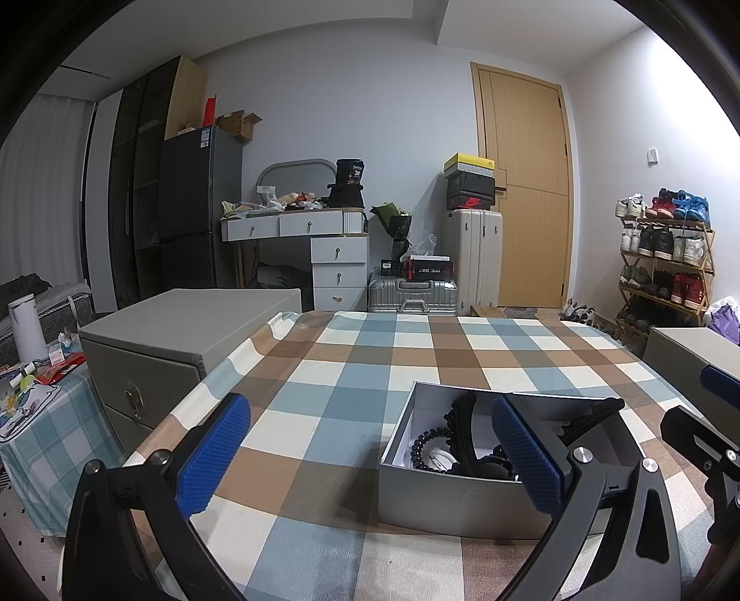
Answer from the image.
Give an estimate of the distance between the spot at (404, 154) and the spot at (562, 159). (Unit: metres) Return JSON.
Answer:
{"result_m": 1.42}
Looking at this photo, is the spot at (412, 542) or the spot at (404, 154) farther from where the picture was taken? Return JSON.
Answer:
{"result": "spot at (404, 154)"}
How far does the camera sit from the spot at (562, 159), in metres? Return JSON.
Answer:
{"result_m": 1.76}
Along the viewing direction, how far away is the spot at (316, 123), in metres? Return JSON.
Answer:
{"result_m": 1.81}
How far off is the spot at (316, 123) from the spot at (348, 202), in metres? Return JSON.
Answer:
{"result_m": 0.87}
